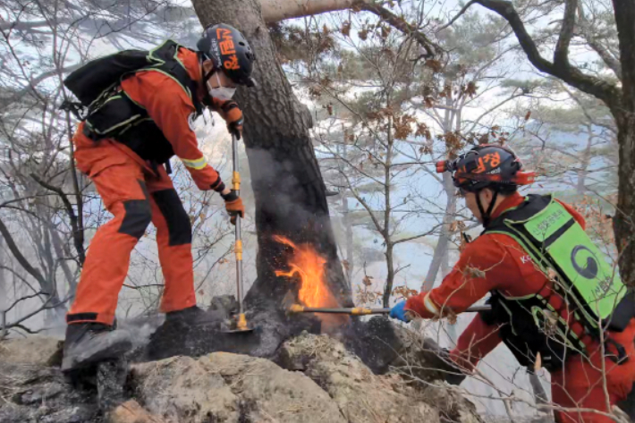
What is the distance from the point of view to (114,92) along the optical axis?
295cm

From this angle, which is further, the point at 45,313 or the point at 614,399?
the point at 45,313

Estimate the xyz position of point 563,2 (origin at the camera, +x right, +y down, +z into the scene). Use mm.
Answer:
(5521, -4706, 9008)

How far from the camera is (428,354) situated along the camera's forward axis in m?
3.58

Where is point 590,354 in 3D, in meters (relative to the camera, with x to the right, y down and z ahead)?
(1.91, 1.00, 2.79)

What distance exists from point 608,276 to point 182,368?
3.01 m

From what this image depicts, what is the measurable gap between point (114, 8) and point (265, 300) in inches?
322

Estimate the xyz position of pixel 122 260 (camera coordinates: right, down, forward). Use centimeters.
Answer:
(-127, 32, 261)

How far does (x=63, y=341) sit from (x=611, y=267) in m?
4.23

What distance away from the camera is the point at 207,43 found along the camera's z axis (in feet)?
10.4

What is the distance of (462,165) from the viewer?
3232 mm

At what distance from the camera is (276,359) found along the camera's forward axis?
123 inches

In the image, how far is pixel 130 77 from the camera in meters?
2.91

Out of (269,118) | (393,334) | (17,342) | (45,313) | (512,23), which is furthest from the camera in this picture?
(45,313)

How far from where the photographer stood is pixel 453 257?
98.4 feet

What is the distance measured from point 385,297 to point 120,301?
766 inches

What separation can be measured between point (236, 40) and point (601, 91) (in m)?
4.62

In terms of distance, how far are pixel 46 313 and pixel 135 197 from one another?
15.3 m

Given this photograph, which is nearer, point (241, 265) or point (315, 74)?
point (241, 265)

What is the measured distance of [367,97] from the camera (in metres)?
11.5

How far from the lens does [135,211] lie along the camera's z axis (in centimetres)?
278

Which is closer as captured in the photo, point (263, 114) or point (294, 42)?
point (263, 114)

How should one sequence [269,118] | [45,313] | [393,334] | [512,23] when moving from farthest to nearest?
1. [45,313]
2. [512,23]
3. [269,118]
4. [393,334]
